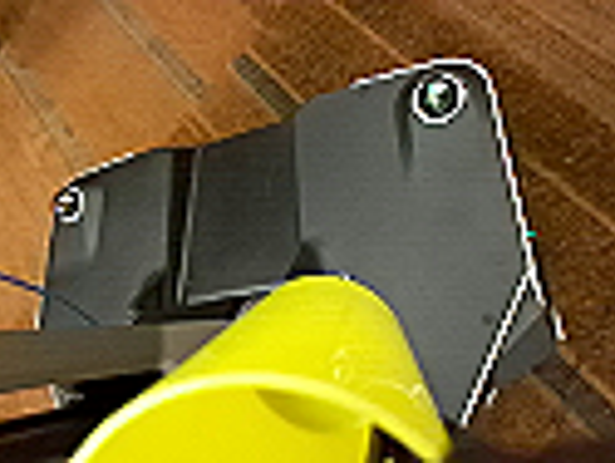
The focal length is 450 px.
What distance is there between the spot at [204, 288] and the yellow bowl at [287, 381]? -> 51.0 centimeters
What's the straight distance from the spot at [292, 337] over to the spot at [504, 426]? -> 64.8 centimeters
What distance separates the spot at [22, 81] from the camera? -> 127.0 centimeters
